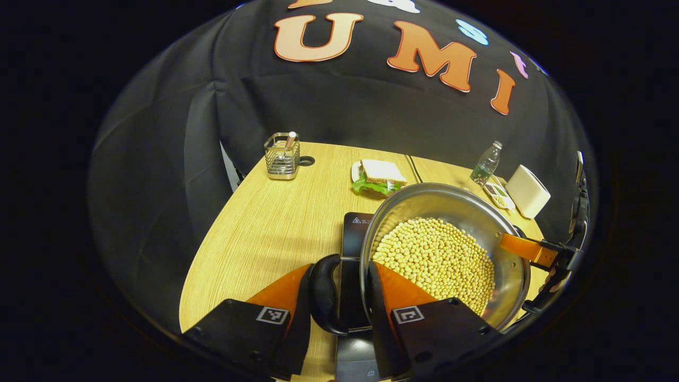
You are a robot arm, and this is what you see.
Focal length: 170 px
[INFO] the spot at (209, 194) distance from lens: 51.3cm.
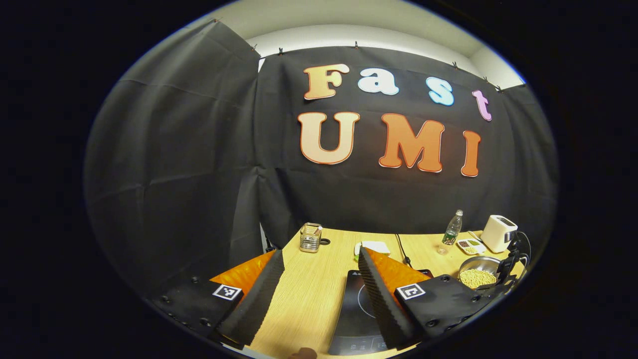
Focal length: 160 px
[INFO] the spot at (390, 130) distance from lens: 68.7cm.
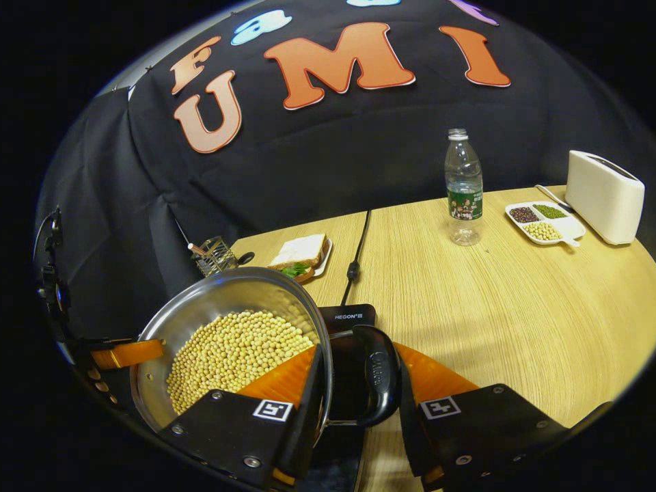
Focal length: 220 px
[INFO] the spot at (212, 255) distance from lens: 48.4cm.
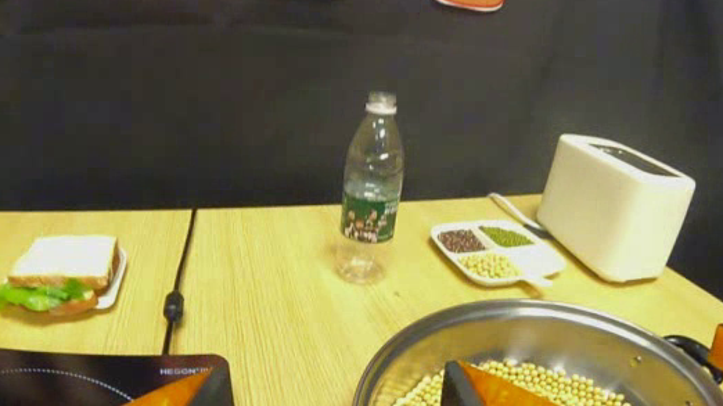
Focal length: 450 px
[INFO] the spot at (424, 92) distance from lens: 73.1cm.
